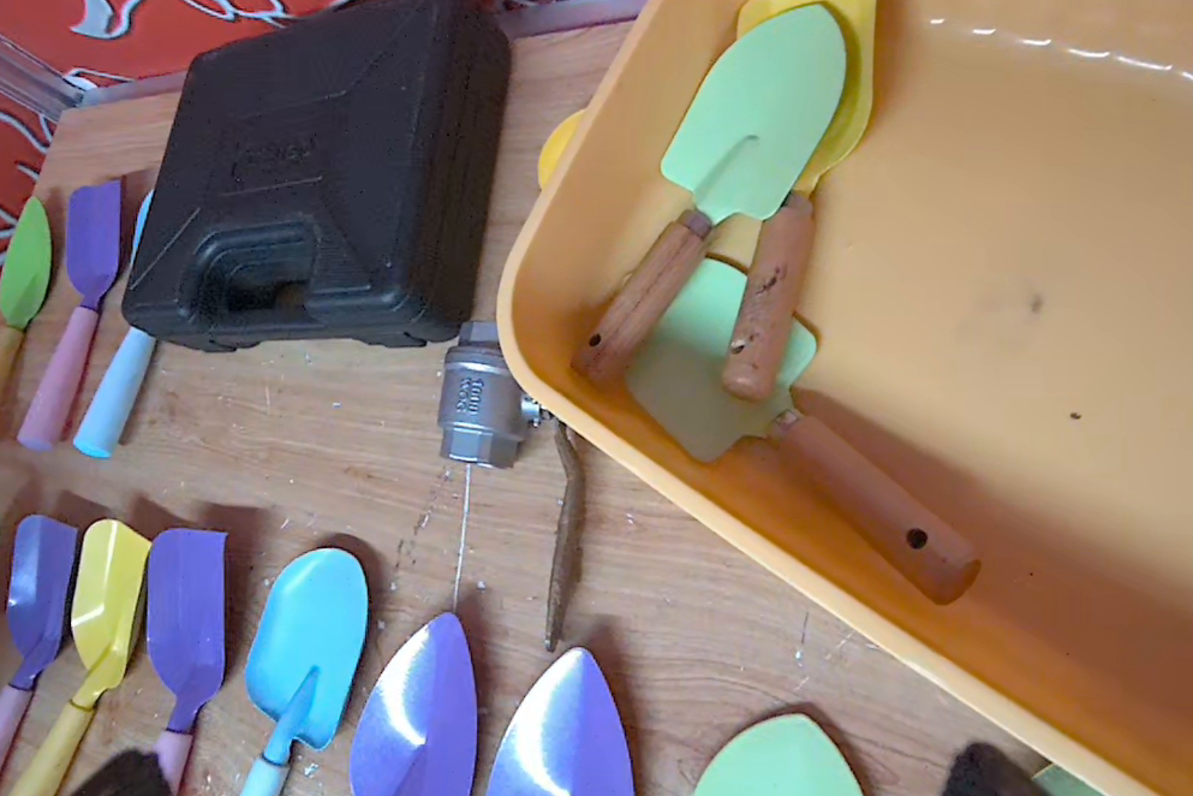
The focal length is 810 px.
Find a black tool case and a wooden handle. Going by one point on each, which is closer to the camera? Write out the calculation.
Black tool case: pixel (311, 232), depth ≈ 44.0 cm
Wooden handle: pixel (912, 538), depth ≈ 28.2 cm
Compare the depths: 28.2 < 44.0
Closer: wooden handle
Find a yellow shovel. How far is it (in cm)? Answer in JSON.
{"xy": [112, 568], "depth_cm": 50.1}
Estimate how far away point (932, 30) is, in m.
0.364
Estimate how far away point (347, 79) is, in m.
0.465
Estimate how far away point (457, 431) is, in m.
0.384
